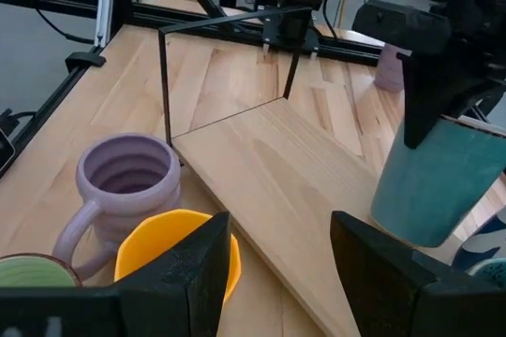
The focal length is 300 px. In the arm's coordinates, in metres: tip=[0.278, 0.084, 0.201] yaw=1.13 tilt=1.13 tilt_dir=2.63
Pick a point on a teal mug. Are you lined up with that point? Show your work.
Teal mug: at (439, 176)
Where the gripper would land, going straight down: below the image
Gap right in the image ≈ 0.163 m
Gap up in the image ≈ 0.114 m
Image right, in the arm's axes = (cos(yaw), sin(yaw)) = (cos(1.13), sin(1.13)) = (0.427, 0.904)
Image up, in the arm's axes = (-sin(yaw), cos(yaw)) = (-0.904, 0.427)
Move = gap right × image right + gap up × image up = 0.163 × (0.427, 0.904) + 0.114 × (-0.904, 0.427) = (-0.033, 0.196) m
New position = tip + move = (0.278, 0.084) + (-0.033, 0.196) = (0.245, 0.280) m
Length of the move = √((-0.033)² + 0.196²) = 0.199 m
Lined up (within 0.02 m)? 0.199 ≥ 0.02, so no
